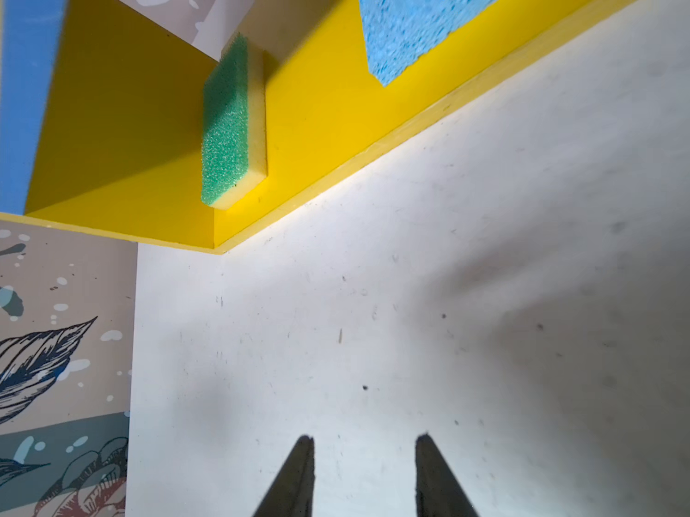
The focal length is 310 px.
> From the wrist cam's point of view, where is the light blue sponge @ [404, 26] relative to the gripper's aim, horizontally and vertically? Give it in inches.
right by 0.7 inches, then up by 4.7 inches
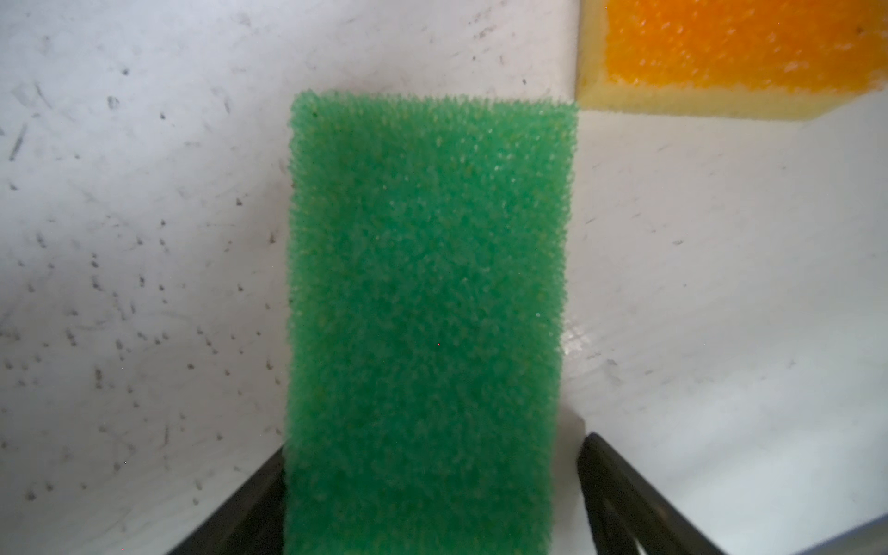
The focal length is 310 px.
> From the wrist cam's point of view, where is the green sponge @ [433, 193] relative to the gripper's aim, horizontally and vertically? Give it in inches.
left by 0.1 inches, then up by 2.7 inches
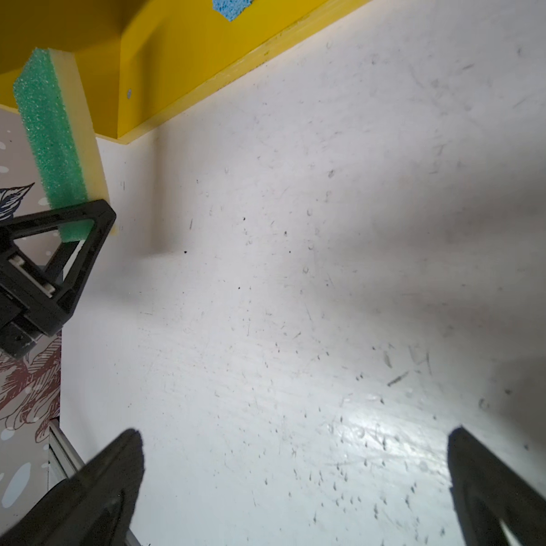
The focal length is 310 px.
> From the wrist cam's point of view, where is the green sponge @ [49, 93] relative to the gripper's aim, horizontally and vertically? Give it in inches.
left by 6.5 inches, then up by 3.7 inches
